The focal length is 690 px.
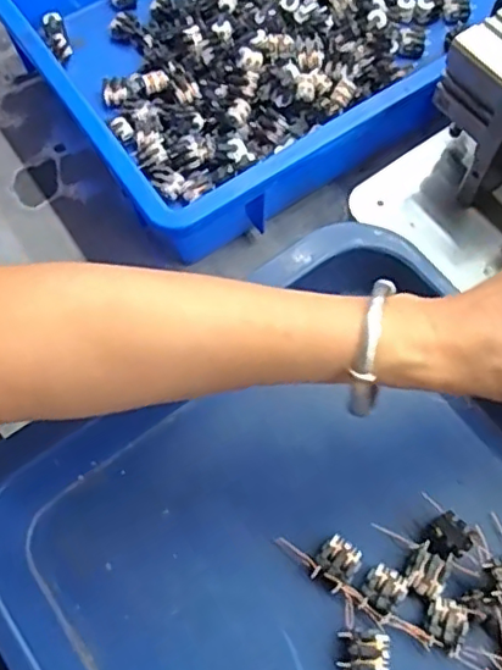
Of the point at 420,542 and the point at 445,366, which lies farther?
the point at 420,542

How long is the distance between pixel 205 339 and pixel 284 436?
0.420ft

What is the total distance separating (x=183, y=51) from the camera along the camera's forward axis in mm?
505

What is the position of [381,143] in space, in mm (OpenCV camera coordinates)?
(93, -137, 484)

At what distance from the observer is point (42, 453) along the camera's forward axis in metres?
0.351

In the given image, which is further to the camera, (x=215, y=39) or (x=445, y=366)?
(x=215, y=39)

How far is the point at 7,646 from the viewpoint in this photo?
0.320m

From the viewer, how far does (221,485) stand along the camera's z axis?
0.378 metres

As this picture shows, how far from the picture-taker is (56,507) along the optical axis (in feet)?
1.234

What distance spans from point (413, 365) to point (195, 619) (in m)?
0.177

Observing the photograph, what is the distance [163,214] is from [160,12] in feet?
0.743

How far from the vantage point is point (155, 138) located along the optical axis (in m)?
0.493

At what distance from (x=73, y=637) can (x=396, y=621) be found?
0.529 feet

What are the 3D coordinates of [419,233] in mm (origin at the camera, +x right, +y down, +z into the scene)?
(107, -65, 433)

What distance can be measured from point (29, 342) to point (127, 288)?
43 millimetres

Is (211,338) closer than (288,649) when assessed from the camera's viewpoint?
Yes

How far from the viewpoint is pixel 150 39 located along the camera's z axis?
52.7 centimetres

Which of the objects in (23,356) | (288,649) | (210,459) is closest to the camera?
(23,356)

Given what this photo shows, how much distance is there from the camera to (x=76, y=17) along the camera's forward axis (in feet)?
1.839

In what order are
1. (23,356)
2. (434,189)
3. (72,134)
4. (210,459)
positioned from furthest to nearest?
(72,134) → (434,189) → (210,459) → (23,356)

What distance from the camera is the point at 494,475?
379 mm

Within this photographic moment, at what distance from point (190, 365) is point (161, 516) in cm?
12.7

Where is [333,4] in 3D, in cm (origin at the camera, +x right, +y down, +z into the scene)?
(6.4, -25.6, 52.0)
